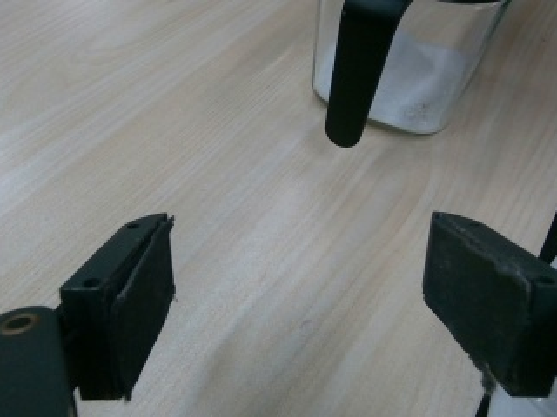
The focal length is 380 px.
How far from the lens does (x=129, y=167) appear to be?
7.08 inches

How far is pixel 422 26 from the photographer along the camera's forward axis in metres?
0.141

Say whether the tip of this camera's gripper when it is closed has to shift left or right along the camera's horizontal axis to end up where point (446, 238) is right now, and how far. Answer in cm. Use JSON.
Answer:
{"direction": "right", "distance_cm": 3.3}

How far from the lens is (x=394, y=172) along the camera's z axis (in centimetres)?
17.7

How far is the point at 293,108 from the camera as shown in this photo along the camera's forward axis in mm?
201

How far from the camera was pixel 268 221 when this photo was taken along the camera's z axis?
0.535 feet

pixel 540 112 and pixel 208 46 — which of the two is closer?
pixel 540 112

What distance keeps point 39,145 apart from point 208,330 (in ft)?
0.436

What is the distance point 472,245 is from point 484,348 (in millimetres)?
21

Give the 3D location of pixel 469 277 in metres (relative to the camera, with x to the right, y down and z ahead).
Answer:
(0.042, 0.015, 0.084)

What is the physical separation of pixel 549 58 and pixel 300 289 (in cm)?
20.7

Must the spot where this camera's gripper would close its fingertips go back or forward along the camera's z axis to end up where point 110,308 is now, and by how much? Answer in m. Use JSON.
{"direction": "back", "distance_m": 0.049}

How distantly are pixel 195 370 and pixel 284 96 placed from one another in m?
0.144

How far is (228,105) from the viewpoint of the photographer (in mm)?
203

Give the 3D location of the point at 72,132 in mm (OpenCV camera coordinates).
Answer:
(-107, -39, 193)

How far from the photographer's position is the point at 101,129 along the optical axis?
19.4 cm

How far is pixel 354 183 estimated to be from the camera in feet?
0.571

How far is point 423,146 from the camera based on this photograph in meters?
0.186

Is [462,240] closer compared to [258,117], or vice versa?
[462,240]

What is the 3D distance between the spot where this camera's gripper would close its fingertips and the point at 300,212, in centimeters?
5.2

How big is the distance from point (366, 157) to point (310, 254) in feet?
0.195

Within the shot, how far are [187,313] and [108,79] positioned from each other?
152 mm

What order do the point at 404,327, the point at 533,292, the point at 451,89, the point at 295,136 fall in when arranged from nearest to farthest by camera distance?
the point at 533,292 → the point at 404,327 → the point at 451,89 → the point at 295,136

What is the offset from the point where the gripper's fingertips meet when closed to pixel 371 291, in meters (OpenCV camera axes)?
(0.029, 0.024, 0.032)

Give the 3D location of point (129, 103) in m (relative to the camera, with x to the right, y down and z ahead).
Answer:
(-0.082, -0.058, 0.205)

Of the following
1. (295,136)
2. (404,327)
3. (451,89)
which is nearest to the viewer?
(404,327)

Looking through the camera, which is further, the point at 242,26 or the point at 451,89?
the point at 242,26
